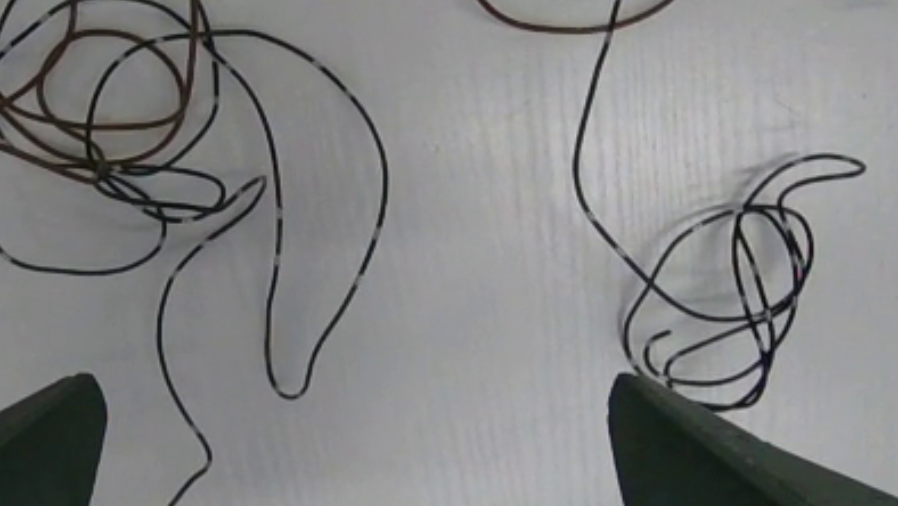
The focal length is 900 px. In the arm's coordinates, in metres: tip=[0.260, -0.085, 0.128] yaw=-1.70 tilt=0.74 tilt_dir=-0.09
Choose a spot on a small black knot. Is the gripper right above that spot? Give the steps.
Small black knot: pixel (746, 290)
Spot straight below the gripper: (374, 291)
Offset right in the image: about 0.110 m
Offset up in the image: about 0.000 m
Image right, in the arm's axes = (cos(yaw), sin(yaw)) = (cos(-1.70), sin(-1.70)) = (-0.129, -0.992)
Image up, in the arm's axes = (-sin(yaw), cos(yaw)) = (0.992, -0.129)
Move = offset right * image right + offset up * image up = 0.110 * (-0.129, -0.992) + 0.000 * (0.992, -0.129) = (-0.014, -0.109) m
Target = tip + move = (0.260, -0.085) + (-0.014, -0.109) = (0.246, -0.194) m
Length of the move = sqrt((-0.014)^2 + (-0.109)^2) = 0.110 m
Lined up (within 0.02 m)? 0.110 >= 0.02, so no
